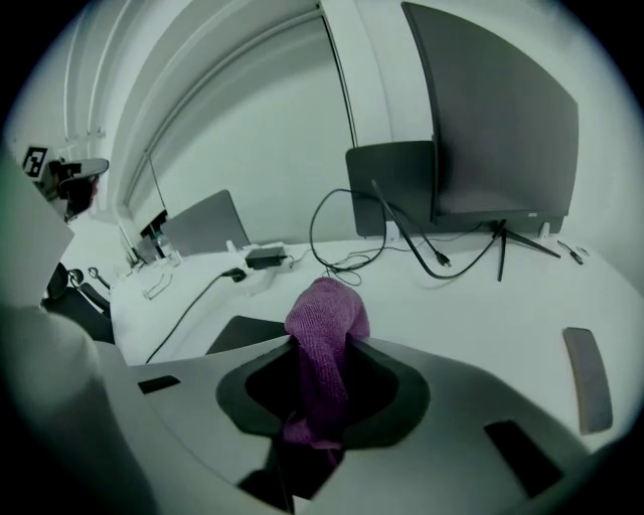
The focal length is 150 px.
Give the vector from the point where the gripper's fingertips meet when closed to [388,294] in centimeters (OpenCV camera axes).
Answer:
(11.8, 1.5, 15.0)

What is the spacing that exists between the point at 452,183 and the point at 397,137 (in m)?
0.262

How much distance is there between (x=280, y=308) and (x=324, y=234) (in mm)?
536

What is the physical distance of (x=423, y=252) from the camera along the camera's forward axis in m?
0.340

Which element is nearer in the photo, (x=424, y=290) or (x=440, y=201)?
(x=440, y=201)

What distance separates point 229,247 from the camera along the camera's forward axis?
1.986ft

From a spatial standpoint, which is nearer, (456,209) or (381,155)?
(456,209)

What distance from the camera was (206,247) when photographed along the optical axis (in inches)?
26.18

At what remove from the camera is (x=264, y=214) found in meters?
0.792

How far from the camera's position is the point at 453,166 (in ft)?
0.546

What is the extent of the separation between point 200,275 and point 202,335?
0.366m

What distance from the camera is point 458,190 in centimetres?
18.5

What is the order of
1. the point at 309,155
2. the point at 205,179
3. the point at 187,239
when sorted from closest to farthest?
the point at 309,155 → the point at 187,239 → the point at 205,179

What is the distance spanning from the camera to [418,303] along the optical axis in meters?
0.223

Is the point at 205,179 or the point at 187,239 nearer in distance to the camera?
the point at 187,239

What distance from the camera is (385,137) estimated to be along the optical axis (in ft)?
1.073

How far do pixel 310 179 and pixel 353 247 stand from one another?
41.0 cm

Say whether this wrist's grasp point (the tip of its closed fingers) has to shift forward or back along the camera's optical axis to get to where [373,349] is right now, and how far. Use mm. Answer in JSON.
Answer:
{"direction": "back", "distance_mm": 31}

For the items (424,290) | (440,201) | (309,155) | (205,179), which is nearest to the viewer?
(440,201)

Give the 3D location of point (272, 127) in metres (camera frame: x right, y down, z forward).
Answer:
(-0.246, -0.584, 0.548)

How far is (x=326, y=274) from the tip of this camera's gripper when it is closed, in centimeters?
24.1

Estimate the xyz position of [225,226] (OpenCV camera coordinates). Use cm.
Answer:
(-41.4, -12.0, 55.6)

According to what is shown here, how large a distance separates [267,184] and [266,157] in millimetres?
133

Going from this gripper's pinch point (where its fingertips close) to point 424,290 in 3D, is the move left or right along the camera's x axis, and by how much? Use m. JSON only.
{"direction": "right", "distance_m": 0.182}

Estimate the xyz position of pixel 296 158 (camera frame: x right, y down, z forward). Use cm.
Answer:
(-13.4, -43.5, 60.5)

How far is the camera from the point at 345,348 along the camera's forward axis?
9.2 centimetres

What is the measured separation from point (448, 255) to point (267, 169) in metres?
0.799
